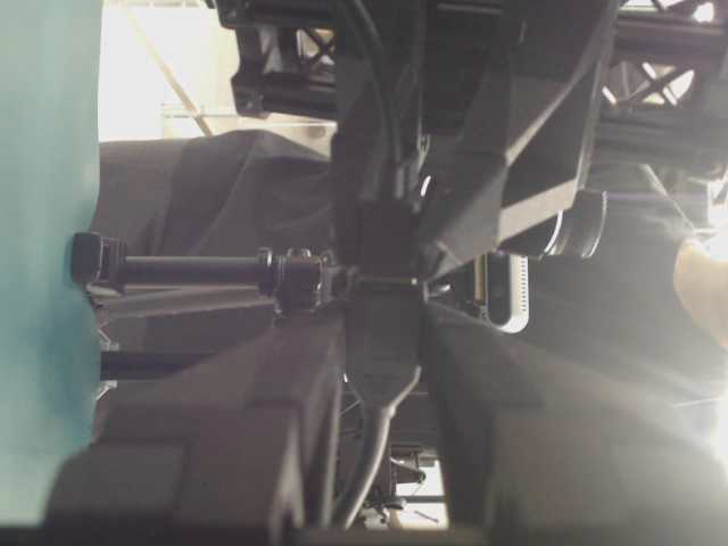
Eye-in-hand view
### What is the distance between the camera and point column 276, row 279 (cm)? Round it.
The camera is 58 cm from point column 276, row 279.

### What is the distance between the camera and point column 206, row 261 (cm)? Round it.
The camera is 59 cm from point column 206, row 261.

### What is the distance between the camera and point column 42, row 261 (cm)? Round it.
The camera is 46 cm from point column 42, row 261.

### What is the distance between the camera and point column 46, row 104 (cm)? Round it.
The camera is 46 cm from point column 46, row 104.

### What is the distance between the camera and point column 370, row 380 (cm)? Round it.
The camera is 16 cm from point column 370, row 380.

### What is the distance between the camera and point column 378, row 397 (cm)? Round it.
The camera is 16 cm from point column 378, row 397.

